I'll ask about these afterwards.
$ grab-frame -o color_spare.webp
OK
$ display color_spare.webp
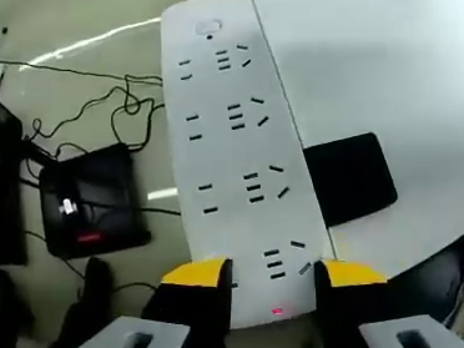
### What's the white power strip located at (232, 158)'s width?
~74 millimetres

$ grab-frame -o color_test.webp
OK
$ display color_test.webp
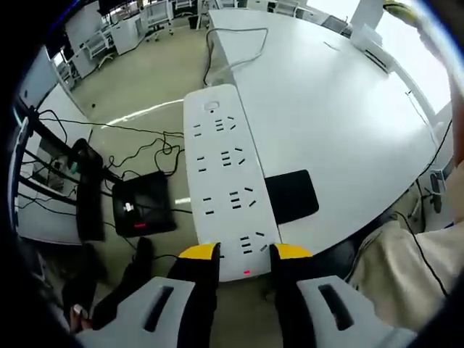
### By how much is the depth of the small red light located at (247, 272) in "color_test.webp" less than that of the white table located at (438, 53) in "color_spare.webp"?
99 millimetres

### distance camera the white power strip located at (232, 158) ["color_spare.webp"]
~143 millimetres

